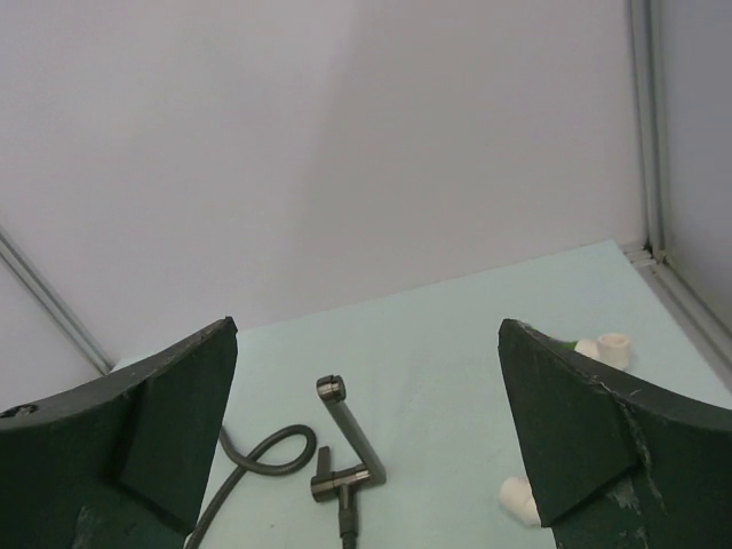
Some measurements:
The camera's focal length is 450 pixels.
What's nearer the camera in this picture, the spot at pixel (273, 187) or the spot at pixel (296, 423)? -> The spot at pixel (296, 423).
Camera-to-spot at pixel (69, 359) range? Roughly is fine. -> Approximately 993 mm.
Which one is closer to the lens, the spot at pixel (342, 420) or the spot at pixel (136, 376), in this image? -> The spot at pixel (136, 376).
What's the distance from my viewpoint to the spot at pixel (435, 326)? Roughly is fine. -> Approximately 741 mm.
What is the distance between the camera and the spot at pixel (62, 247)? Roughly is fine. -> Approximately 897 mm.
